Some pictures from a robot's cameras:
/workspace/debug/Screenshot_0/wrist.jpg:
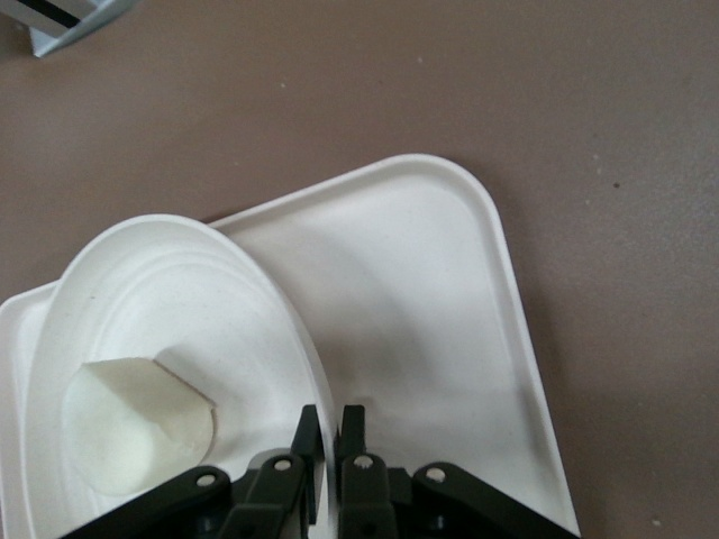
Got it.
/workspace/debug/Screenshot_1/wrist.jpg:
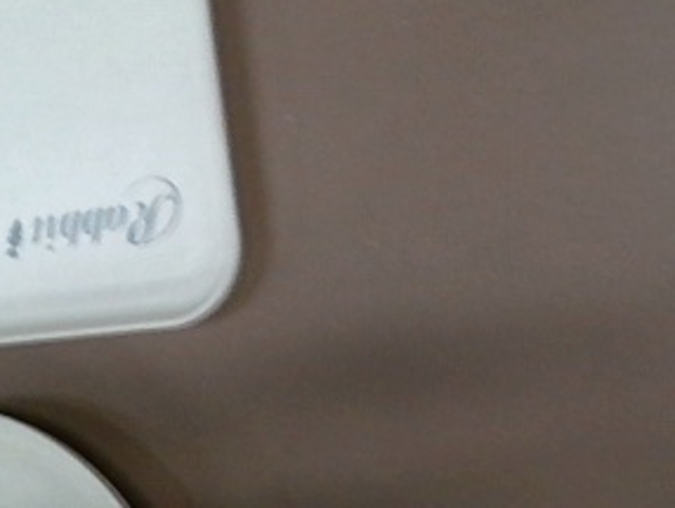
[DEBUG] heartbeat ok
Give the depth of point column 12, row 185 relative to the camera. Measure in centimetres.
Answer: 40.0 centimeters.
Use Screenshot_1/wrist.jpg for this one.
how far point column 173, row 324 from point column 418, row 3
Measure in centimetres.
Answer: 15.7 centimeters.
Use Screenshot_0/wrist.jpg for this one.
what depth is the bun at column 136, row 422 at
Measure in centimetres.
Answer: 15.8 centimeters.
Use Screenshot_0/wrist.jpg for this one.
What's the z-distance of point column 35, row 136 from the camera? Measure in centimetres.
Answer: 26.0 centimeters.
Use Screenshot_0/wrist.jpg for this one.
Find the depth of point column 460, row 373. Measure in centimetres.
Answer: 15.5 centimeters.
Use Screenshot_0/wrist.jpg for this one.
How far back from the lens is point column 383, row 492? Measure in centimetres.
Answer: 10.1 centimeters.
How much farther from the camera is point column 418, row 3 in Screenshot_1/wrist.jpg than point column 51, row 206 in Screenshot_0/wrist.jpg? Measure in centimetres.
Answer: 9.4 centimeters.
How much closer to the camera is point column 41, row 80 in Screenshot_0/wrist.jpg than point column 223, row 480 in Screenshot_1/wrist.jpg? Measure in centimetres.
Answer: 12.4 centimeters.
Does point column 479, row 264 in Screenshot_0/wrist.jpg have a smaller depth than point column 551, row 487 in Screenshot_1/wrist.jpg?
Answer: Yes.
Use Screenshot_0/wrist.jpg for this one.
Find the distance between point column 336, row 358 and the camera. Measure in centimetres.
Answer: 17.4 centimeters.
